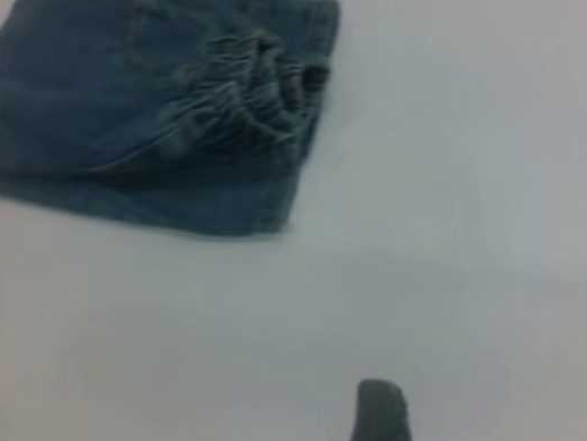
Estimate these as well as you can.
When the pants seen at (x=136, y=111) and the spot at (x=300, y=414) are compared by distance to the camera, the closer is the spot at (x=300, y=414).
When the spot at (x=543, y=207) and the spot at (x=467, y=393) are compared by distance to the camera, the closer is the spot at (x=467, y=393).
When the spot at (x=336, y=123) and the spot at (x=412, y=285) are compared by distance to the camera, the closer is the spot at (x=412, y=285).
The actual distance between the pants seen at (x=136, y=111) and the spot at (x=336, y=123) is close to 15.5 centimetres.
